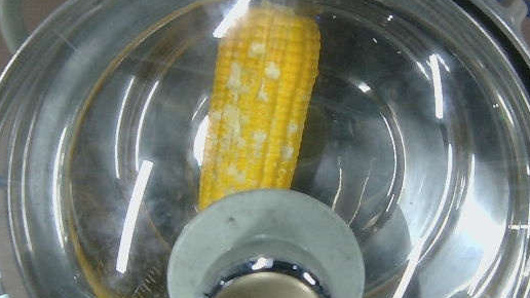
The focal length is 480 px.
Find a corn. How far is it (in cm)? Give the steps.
Location: (267, 59)
Opposite edges: (211, 102), (306, 116)
Span in pixels = √((306 - 211)² + (116 - 102)²) = 96 px
Actual span ≈ 4.8 cm
Distance = focal length · actual span / span in pixels = 480 · 4.8 / 96 = 24.0 cm
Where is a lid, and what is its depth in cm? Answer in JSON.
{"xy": [431, 148], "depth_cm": 26.4}
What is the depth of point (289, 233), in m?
0.161
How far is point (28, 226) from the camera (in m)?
0.209
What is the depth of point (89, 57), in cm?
19.5
